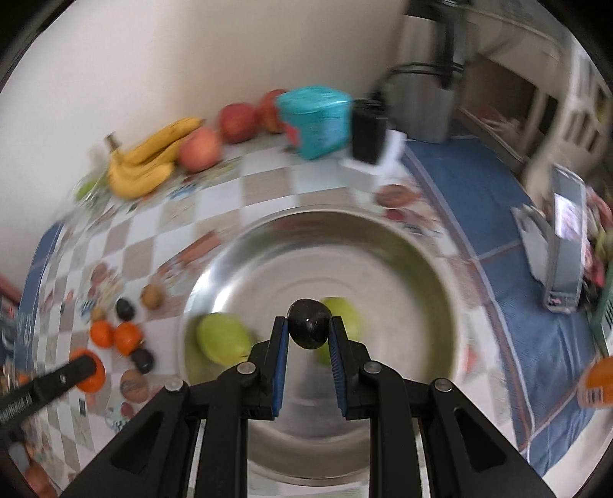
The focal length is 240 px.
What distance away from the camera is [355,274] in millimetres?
212

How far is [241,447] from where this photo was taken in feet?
0.165

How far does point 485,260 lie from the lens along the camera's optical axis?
0.198 metres

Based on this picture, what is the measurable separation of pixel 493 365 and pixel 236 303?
25.1cm

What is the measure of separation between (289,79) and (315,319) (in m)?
0.436

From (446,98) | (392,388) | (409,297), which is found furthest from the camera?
(446,98)

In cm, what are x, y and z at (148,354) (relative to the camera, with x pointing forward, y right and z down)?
(18.2, -15.6, 9.0)

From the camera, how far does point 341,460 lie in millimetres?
123

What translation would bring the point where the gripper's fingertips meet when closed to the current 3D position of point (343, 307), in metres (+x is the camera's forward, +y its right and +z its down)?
(0.036, 0.026, -0.005)

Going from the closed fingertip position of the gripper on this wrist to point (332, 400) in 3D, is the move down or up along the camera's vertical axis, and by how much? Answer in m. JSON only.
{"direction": "down", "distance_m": 0.072}

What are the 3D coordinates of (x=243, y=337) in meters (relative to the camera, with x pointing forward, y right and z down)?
(0.169, -0.047, 0.056)

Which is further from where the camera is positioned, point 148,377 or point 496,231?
point 496,231

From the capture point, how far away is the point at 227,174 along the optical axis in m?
0.312

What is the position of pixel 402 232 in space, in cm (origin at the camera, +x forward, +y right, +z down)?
(19.2, 8.5, -2.7)

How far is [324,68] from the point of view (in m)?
0.329

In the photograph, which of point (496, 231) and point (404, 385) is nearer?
point (404, 385)

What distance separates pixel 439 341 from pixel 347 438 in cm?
10.5

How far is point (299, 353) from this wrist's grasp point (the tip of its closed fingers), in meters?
0.069

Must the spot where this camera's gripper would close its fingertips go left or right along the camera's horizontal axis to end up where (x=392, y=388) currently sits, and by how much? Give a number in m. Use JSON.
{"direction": "right", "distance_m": 0.029}

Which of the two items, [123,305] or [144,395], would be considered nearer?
[144,395]

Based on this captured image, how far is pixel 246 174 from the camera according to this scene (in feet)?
0.997

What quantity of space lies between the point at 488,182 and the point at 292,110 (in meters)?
0.291

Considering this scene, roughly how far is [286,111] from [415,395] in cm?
30.6

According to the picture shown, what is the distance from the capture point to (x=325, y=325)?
125 millimetres

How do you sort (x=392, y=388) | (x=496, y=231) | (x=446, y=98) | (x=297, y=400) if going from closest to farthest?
(x=392, y=388) → (x=297, y=400) → (x=496, y=231) → (x=446, y=98)

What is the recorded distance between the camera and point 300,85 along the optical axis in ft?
1.162

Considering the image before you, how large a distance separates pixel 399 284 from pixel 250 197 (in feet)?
0.654
